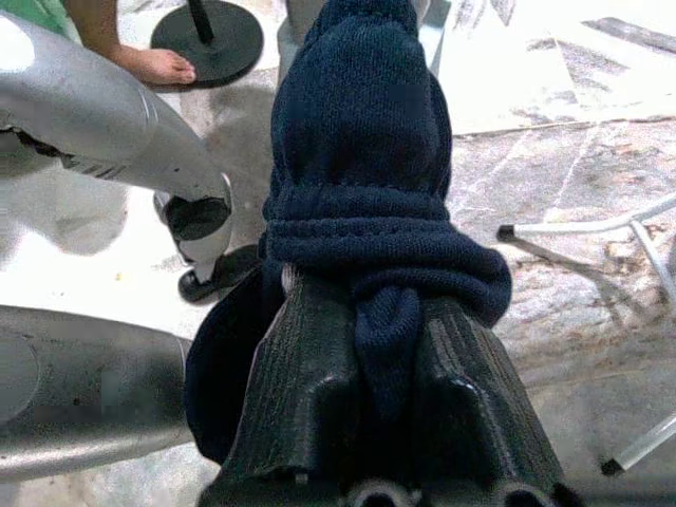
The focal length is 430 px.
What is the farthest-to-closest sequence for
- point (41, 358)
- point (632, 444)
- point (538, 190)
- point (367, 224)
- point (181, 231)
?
point (538, 190), point (632, 444), point (181, 231), point (41, 358), point (367, 224)

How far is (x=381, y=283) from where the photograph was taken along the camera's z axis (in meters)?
0.073

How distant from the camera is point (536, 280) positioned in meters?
0.894

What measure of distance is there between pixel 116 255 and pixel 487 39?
3.500 feet

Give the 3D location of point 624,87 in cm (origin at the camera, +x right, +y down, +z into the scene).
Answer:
(73.9, -41.7, 110.6)

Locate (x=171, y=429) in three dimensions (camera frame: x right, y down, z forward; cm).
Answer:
(-11.5, 12.5, 30.0)

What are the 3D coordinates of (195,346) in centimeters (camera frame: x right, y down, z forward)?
(-3.8, 2.6, 11.6)

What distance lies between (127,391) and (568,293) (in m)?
0.867

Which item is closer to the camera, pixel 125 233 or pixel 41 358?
pixel 41 358

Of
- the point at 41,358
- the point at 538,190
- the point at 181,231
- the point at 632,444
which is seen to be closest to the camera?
the point at 41,358

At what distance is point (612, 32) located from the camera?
118.2 cm

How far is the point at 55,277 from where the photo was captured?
88.3cm

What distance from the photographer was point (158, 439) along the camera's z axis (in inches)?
11.64

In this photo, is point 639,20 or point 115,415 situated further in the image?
point 639,20

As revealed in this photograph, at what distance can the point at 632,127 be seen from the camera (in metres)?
1.057

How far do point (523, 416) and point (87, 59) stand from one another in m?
0.386

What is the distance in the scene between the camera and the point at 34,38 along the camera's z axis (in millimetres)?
301

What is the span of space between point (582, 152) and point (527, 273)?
357mm

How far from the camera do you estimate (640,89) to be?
3.627ft

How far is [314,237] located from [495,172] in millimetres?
998

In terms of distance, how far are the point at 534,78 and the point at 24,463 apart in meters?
1.233

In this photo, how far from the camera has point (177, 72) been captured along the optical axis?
40.53 inches

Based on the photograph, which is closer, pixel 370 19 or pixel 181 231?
pixel 370 19
